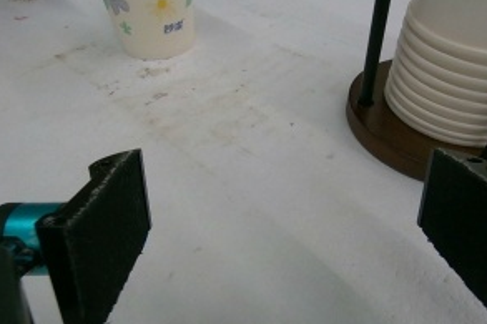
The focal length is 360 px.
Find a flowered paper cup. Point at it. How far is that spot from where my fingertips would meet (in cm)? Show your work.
Where the fingertips would meet: at (284, 210), depth ≈ 11.2 cm
Flowered paper cup: at (152, 14), depth ≈ 22.5 cm
Ahead = object depth - fingertip depth = 22.5 - 11.2 = 11.3 cm
Right of the fingertips ≈ -7.4 cm
Down from the fingertips ≈ -11.6 cm
Straight-line distance = √(ahead² + right² + down²) = √(11.3² + (-7.4)² + (-11.6)²) = 17.8 cm
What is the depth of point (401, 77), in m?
0.17
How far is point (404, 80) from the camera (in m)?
0.17
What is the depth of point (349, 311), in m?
0.12
